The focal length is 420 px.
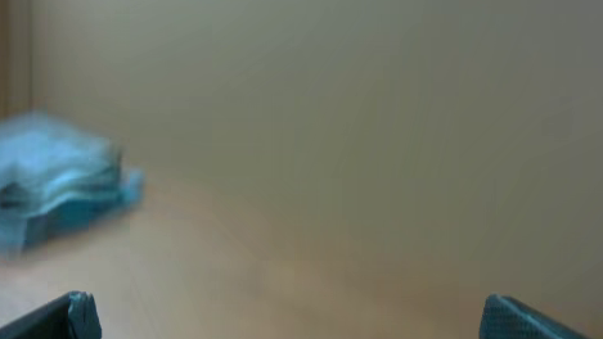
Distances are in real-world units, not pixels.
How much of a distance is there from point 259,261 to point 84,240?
234 millimetres

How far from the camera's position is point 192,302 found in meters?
0.46

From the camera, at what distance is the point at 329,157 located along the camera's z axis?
667 mm

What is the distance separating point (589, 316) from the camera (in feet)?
1.83

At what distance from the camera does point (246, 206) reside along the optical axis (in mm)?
728

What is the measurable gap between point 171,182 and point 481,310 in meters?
0.56

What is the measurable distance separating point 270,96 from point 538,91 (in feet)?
1.26

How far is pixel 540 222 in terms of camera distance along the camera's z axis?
56.3cm

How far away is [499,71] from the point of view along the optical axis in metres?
0.54

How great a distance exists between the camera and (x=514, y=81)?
536 millimetres

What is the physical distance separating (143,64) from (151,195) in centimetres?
26.0

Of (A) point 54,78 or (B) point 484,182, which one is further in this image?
(A) point 54,78

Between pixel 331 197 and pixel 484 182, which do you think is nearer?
pixel 484 182

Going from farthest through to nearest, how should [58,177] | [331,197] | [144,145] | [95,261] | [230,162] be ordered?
[144,145] → [230,162] → [331,197] → [58,177] → [95,261]

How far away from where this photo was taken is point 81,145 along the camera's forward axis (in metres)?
0.64

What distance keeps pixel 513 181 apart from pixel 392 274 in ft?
0.67

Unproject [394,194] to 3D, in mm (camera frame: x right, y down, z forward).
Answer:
(140, 38, 638)

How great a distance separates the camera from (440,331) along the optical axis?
47.7cm

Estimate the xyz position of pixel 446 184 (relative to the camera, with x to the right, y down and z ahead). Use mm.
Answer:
(208, 21, 602)

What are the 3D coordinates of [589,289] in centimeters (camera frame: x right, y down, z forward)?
(37.9, 15.8, 55.7)

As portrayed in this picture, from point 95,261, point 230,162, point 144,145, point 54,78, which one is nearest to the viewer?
point 95,261

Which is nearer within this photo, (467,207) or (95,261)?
(95,261)

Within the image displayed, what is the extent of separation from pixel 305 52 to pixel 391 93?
0.15 metres
